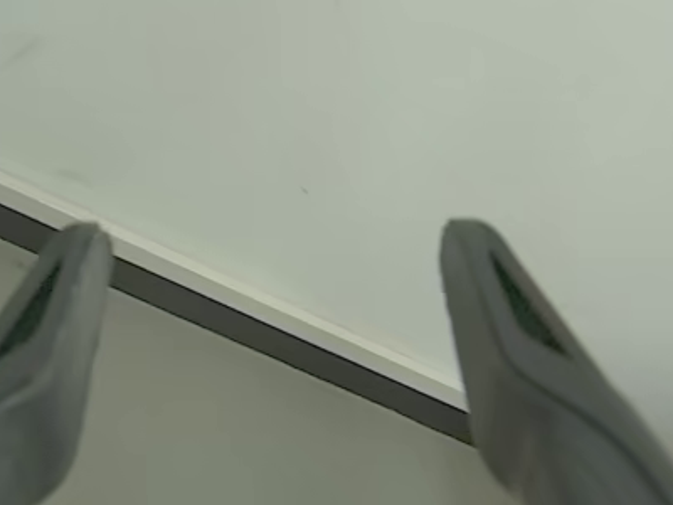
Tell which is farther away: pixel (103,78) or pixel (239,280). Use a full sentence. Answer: Seen from the camera, of pixel (103,78) and pixel (239,280) the further one is pixel (239,280).
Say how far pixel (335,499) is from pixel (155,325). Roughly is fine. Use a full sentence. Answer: The real-world distance between pixel (335,499) and pixel (155,325) is approximately 22 centimeters.
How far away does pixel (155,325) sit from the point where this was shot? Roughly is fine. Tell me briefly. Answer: The distance between the lens and pixel (155,325) is 76 centimeters.
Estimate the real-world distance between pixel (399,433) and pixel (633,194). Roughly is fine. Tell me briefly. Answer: The estimated distance from pixel (633,194) to pixel (399,433) is 32 centimeters.
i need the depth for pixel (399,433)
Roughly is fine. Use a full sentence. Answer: Seen from the camera, pixel (399,433) lies at a depth of 86 centimeters.
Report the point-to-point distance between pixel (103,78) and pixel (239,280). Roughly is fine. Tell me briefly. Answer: The straight-line distance between pixel (103,78) and pixel (239,280) is 24 centimeters.
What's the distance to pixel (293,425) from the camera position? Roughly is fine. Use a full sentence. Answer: The distance from the camera to pixel (293,425) comes out to 78 centimeters.
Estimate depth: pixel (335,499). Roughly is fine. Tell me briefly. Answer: The camera sees pixel (335,499) at a depth of 75 centimeters.
